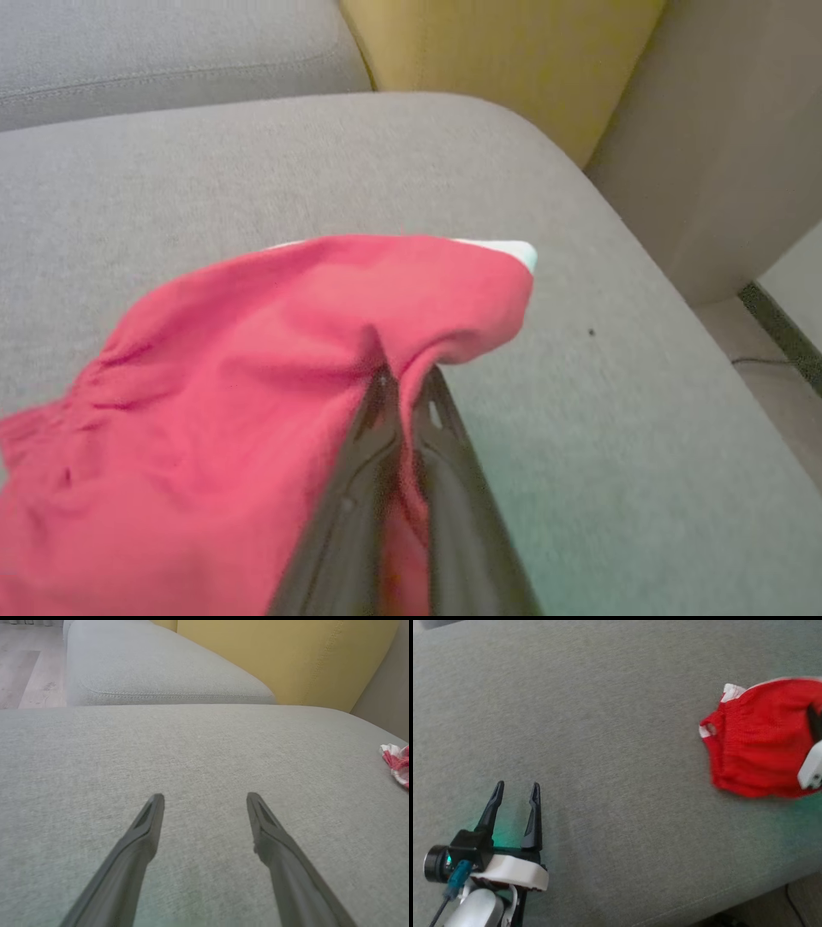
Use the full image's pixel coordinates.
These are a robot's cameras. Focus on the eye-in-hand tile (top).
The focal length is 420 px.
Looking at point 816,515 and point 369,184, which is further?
point 369,184

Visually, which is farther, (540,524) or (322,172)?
(322,172)

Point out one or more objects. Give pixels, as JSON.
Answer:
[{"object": "cloth", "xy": [238, 403]}]

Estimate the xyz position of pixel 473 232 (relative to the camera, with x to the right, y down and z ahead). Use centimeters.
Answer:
(3.6, -4.4, 25.1)

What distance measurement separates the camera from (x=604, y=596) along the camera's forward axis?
0.462 ft

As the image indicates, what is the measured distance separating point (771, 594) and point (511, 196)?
0.233 metres

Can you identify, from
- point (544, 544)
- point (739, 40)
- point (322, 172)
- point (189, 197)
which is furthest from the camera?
point (739, 40)

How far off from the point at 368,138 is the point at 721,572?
0.303m

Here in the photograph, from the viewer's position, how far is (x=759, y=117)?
0.441 metres

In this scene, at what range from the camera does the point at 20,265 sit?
0.200m

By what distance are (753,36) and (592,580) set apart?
531 millimetres

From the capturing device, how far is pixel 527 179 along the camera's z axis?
29.6 cm

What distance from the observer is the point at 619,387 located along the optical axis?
0.197 m

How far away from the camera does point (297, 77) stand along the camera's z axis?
0.462 metres

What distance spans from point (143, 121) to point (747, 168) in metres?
0.615

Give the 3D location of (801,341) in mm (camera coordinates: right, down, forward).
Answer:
(690, 59, 733)

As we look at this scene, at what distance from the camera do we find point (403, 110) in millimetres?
333

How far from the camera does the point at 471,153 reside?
30.6cm
